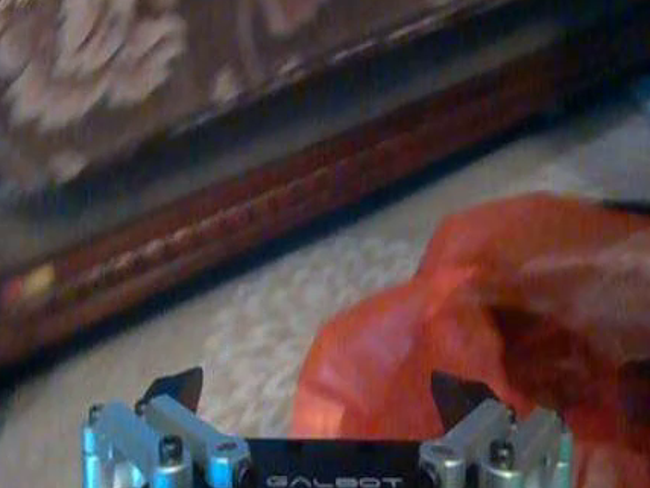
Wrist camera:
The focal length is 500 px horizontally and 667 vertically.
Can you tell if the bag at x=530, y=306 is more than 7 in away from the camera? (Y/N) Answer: Y
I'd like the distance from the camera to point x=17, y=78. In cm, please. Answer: 48.6
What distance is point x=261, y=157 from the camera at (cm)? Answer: 73.1
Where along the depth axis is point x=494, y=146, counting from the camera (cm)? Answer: 106.7
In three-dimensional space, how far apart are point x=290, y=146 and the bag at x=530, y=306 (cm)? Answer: 54.9
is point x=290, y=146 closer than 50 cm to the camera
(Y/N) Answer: N
